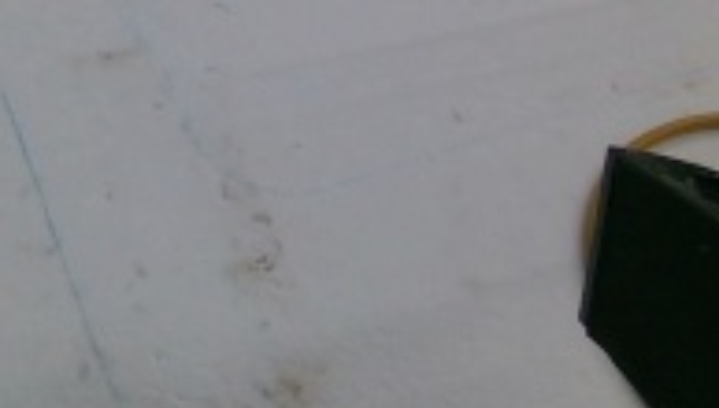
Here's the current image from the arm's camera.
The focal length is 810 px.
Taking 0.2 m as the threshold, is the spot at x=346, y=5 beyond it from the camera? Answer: yes
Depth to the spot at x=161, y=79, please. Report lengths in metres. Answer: 0.276 m
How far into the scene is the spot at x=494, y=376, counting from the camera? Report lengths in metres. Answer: 0.233 m
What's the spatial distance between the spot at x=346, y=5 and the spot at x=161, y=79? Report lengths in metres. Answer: 0.086 m
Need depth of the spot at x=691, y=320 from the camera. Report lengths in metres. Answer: 0.090 m
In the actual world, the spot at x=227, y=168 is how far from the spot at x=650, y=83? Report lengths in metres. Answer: 0.166 m
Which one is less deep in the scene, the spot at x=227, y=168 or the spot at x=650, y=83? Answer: the spot at x=227, y=168
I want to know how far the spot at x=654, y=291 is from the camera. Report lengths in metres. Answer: 0.095 m
